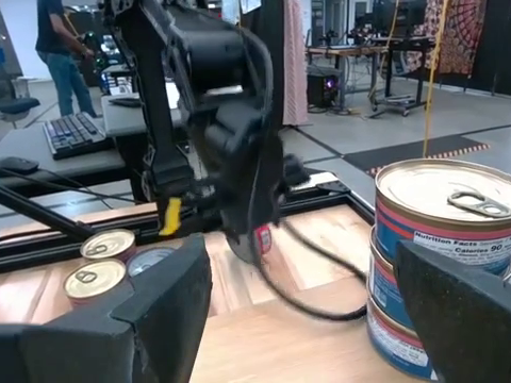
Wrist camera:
What's the depth of the blue-and-red-labelled round tin at (398, 346) in this frame, in millimeters? Digits only.

219

Sideways distance, fingertips to the blue-and-red-labelled round tin at (398, 346), in millimeters? Digits only. Positive means right.

+69

How far should the fingers shift up or down, in the wrist frame, to be in line with the blue-and-red-labelled round tin at (398, 346), in millimeters? Digits only. Positive means down.

+114

